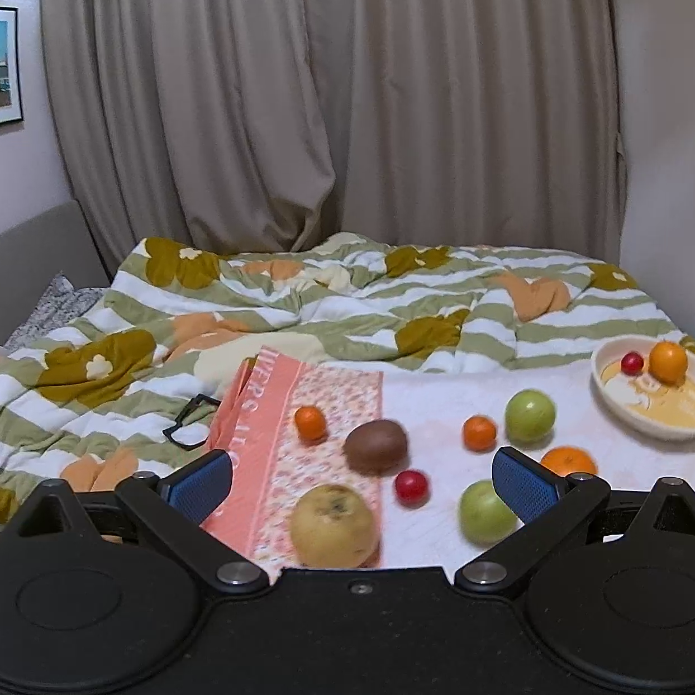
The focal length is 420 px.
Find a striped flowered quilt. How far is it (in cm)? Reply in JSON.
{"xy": [81, 406], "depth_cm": 78.5}
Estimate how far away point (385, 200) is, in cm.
148.7
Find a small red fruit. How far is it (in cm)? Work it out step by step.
Position in the image: (413, 489)
Opposite edges: (394, 488), (428, 488)
Apparent size = 428 - 394 = 34 px
True size ≈ 3.1 cm
Distance = focal length · true size / apparent size = 420 · 3.1 / 34 = 38.3 cm
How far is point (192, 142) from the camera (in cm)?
124.0
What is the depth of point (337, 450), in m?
0.427
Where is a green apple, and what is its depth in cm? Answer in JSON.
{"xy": [531, 411], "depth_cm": 39.3}
